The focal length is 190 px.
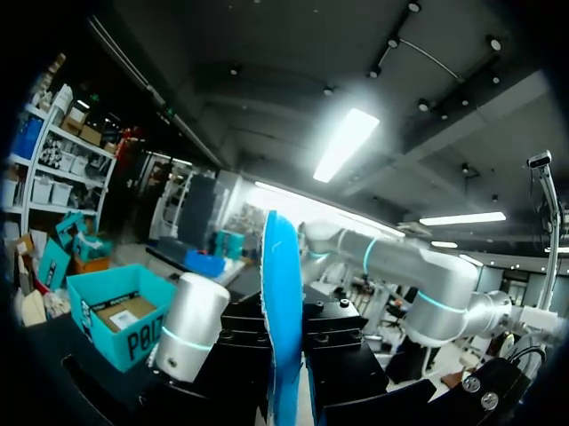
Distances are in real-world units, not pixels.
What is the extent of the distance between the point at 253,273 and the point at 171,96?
3358mm

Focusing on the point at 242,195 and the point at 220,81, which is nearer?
the point at 220,81

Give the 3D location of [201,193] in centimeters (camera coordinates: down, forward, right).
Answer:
(-26.4, 172.8, -92.5)

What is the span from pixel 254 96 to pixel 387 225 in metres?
5.520

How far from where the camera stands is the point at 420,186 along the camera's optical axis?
3.589 meters

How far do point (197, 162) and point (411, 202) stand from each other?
652.9 centimetres

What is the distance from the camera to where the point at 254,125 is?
393.8 centimetres

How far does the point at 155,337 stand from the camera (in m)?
0.382

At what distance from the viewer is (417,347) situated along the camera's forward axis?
1.247 m

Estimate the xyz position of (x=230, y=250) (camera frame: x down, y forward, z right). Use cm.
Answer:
(34.1, 198.2, -68.8)

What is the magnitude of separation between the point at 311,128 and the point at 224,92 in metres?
1.794

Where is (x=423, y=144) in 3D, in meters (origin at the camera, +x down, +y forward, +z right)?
(-1.045, 1.968, 1.796)

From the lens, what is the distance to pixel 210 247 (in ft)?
6.220

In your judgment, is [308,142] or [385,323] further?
[308,142]

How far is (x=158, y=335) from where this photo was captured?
0.404 metres

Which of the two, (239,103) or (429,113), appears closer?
(429,113)

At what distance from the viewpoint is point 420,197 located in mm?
4044

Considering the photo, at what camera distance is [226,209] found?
5.928m

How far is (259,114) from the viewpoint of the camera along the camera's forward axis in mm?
3418

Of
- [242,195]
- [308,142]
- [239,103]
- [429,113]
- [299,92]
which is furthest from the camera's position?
[242,195]

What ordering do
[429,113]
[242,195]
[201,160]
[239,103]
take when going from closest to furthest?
1. [429,113]
2. [239,103]
3. [201,160]
4. [242,195]

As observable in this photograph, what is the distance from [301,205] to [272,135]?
8.709 ft

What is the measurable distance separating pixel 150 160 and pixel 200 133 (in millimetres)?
1466
